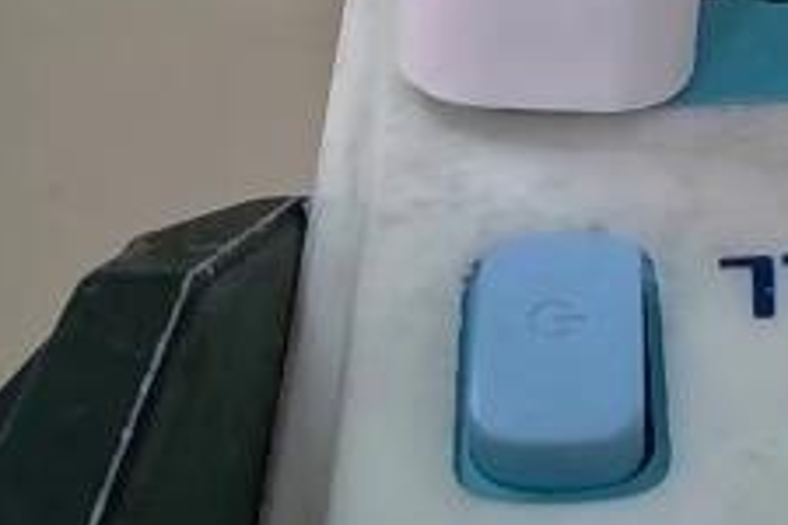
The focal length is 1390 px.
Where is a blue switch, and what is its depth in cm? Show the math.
Position in the image: (558, 309)
Edges: (464, 365), (653, 365)
Size in pixels = 653 - 464 = 189 px
Actual size ~ 1.1 cm
Depth = focal length * actual size / size in pixels = 1390 * 1.1 / 189 = 8.1 cm
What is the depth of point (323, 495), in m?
0.079
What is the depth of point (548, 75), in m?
0.099
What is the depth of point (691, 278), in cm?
9.0
